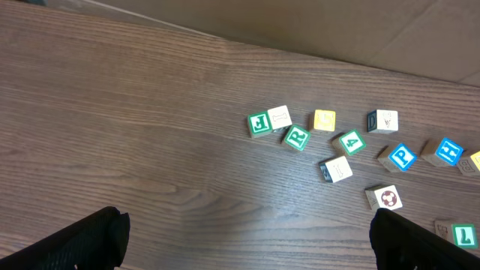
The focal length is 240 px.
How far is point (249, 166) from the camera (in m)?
0.375
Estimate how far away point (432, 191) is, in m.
0.364
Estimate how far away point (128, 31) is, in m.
0.422
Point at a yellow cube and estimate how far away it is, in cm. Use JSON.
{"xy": [322, 118], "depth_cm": 35.6}
